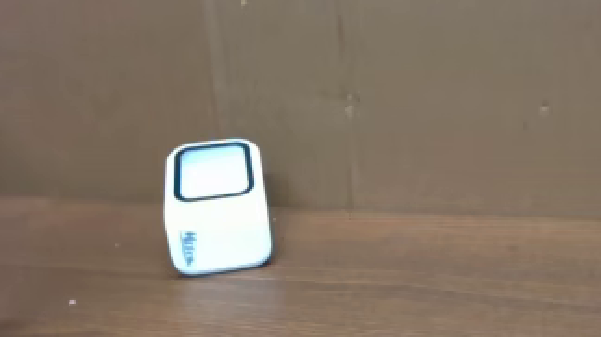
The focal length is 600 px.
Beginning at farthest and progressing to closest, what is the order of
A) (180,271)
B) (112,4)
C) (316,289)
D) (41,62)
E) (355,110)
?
(41,62)
(112,4)
(355,110)
(180,271)
(316,289)

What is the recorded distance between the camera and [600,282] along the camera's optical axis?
0.462 m

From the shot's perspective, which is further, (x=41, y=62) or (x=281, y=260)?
(x=41, y=62)

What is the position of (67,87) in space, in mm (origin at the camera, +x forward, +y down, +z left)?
(735, -90, 263)

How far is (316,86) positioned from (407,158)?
4.67 inches

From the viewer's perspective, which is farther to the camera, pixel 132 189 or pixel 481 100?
pixel 132 189

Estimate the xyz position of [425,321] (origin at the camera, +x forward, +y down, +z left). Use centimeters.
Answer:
(43.9, 11.5, -9.5)

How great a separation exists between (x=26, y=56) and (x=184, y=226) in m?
0.344

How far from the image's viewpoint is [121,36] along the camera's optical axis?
0.687 meters

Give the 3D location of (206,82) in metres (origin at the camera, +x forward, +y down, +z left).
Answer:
(0.670, -0.090, 0.097)

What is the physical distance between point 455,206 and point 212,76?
0.291 meters

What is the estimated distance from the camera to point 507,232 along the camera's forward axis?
565 millimetres

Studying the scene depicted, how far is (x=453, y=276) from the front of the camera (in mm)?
495

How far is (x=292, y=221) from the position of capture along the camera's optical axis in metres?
0.642

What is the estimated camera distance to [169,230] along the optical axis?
535 mm

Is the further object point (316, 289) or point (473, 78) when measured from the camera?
point (473, 78)

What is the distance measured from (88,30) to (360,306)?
1.448ft

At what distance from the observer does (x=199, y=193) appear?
0.552m

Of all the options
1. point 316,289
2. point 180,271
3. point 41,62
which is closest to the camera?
point 316,289

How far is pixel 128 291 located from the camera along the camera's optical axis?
53.1 centimetres

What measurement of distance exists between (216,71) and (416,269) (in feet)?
0.999

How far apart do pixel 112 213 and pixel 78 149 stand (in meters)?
0.100

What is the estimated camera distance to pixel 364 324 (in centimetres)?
44.3
